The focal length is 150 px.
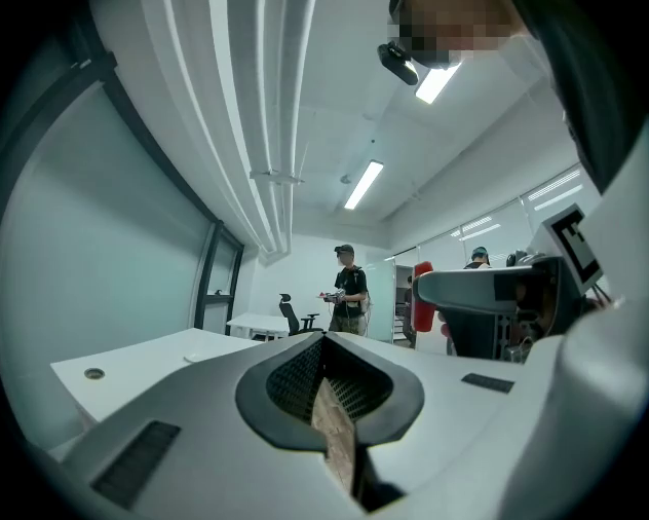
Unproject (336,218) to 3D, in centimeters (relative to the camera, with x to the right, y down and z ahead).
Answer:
(30.3, -107.4, 390.1)

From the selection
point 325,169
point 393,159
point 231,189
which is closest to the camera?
point 231,189

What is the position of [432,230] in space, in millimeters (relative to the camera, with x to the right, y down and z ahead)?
(2150, -580, 2689)

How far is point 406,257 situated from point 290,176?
11.543 ft

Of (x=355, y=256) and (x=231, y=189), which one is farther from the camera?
(x=355, y=256)

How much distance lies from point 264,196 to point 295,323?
224.8cm

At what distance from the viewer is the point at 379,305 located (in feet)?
11.895

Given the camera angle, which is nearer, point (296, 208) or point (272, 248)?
point (272, 248)

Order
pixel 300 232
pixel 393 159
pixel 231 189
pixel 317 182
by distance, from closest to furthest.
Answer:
pixel 231 189
pixel 393 159
pixel 317 182
pixel 300 232

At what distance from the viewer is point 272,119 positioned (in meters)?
1.439

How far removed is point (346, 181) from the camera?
2.297 m

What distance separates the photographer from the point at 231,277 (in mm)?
2199

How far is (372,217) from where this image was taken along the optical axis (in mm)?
4054

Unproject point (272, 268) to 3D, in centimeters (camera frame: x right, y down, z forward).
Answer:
(-114.4, 19.3, 331.9)

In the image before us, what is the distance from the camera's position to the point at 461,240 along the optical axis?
2.074 meters

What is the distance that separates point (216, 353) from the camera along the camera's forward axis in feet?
1.950

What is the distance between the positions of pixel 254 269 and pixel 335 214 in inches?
98.24

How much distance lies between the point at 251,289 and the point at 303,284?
51.18 inches

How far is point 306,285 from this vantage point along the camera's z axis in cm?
339.0

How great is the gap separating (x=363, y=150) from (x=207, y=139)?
2161 millimetres

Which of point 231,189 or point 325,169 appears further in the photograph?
point 325,169

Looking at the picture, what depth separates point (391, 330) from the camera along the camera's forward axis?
11.660ft

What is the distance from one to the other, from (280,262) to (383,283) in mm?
2554
